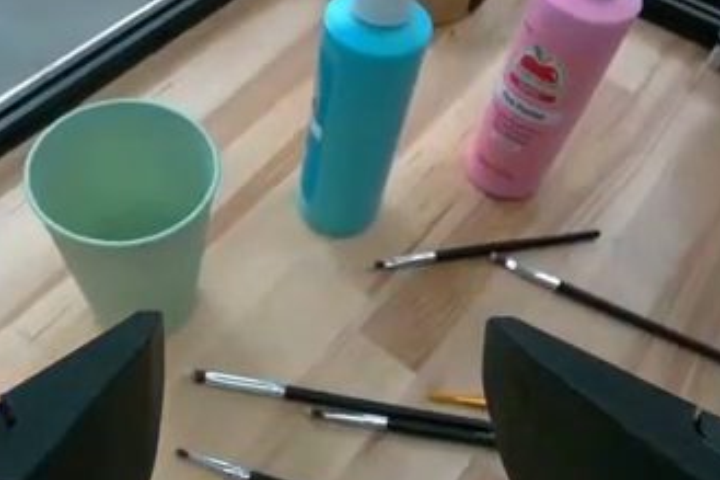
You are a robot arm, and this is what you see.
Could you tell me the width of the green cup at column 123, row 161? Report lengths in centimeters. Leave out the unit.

7.6

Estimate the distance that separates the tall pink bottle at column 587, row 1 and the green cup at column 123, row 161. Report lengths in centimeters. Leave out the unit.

23.4

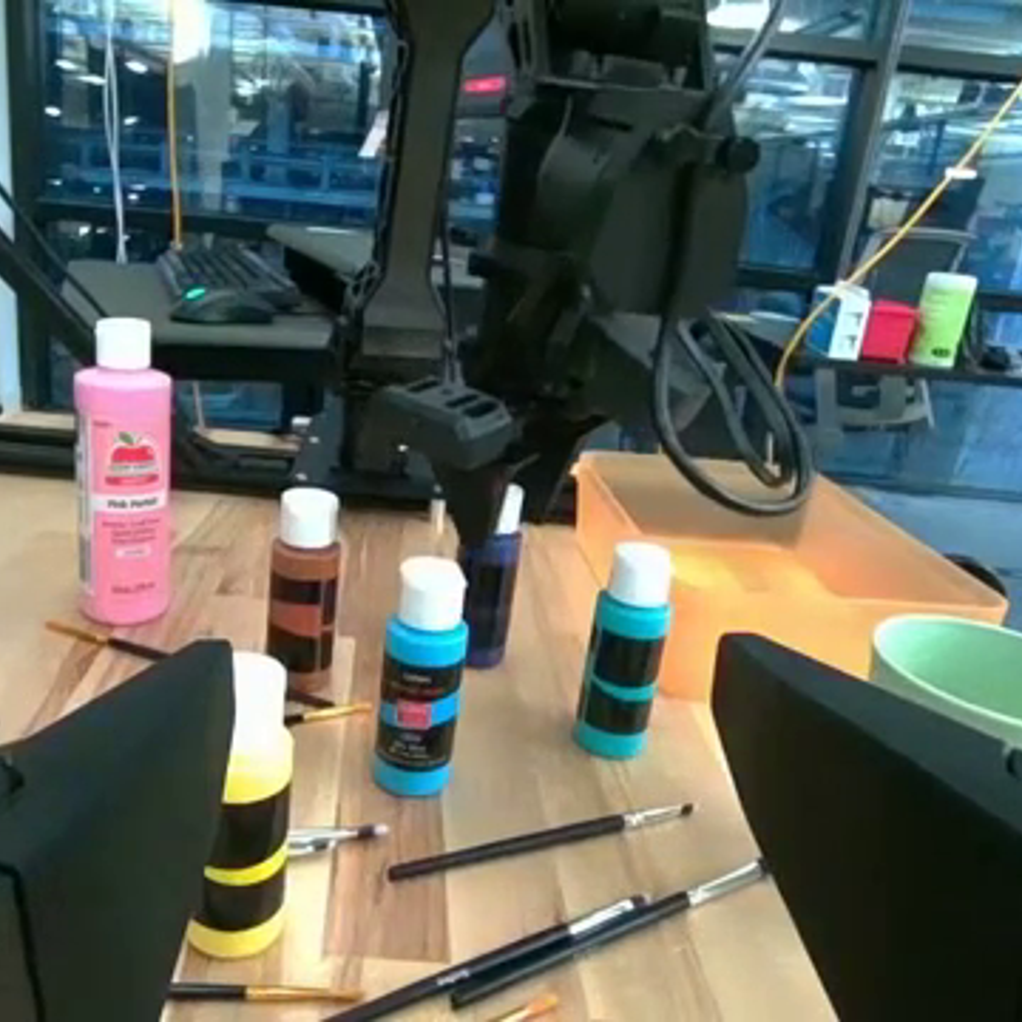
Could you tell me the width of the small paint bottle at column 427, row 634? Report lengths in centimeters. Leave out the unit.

3.1

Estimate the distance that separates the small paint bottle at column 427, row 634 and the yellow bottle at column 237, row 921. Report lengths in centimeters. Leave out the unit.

12.6

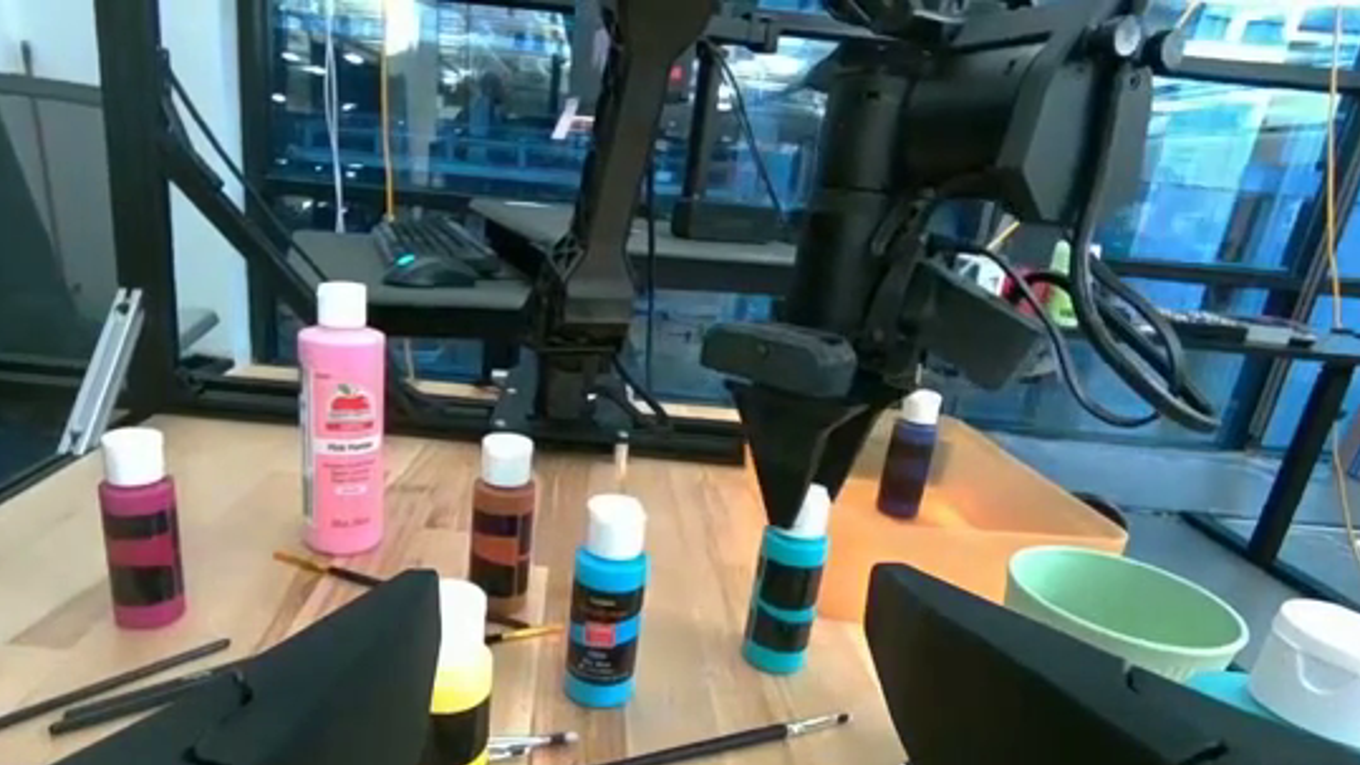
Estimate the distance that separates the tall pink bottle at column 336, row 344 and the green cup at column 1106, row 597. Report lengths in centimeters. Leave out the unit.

40.4

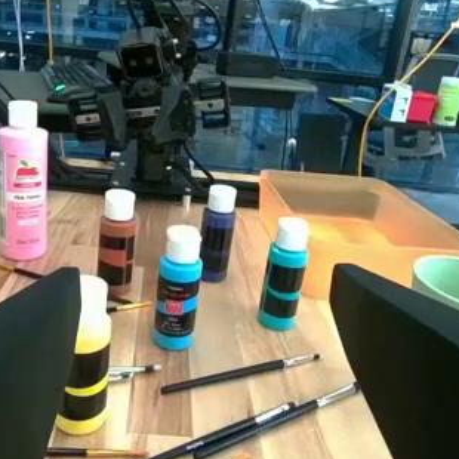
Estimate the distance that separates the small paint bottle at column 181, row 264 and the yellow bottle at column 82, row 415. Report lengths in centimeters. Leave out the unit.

12.5

